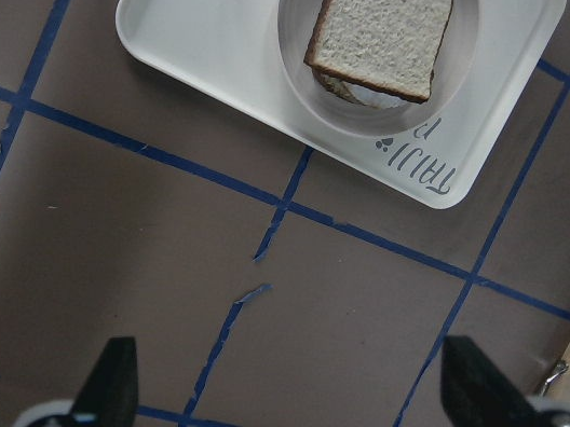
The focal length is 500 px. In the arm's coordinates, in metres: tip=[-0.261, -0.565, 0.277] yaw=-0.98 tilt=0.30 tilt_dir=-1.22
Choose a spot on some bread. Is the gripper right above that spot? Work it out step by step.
Bread: at (383, 17)
Going straight down, the gripper lands at: (165, 179)
Error right in the picture ≈ 0.178 m
Error up in the picture ≈ 0.132 m
Picture right, in the arm's axes = (cos(yaw), sin(yaw)) = (cos(-0.98), sin(-0.98)) = (0.557, -0.830)
Picture up, in the arm's axes = (-sin(yaw), cos(yaw)) = (0.830, 0.557)
Move = error right × picture right + error up × picture up = 0.178 × (0.557, -0.830) + 0.132 × (0.830, 0.557) = (0.209, -0.074) m
Goal = tip + move = (-0.261, -0.565) + (0.209, -0.074) = (-0.052, -0.639) m
Length of the move = √(0.209² + (-0.074)²) = 0.222 m
Lined up (within 0.02 m)? 0.222 ≥ 0.02, so no
